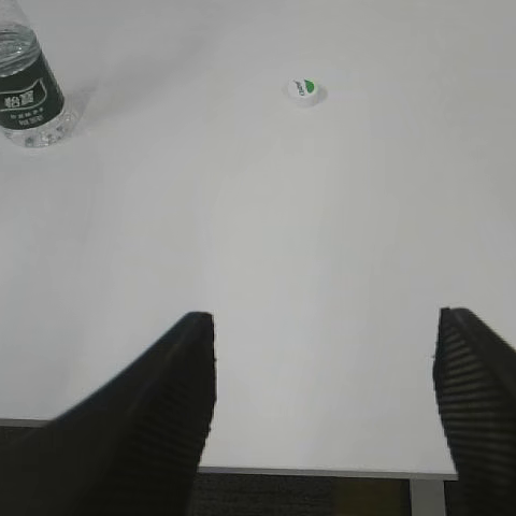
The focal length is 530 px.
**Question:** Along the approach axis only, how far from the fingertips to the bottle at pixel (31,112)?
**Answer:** About 33.2 centimeters along the axis.

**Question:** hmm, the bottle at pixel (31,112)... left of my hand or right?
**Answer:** Should be left.

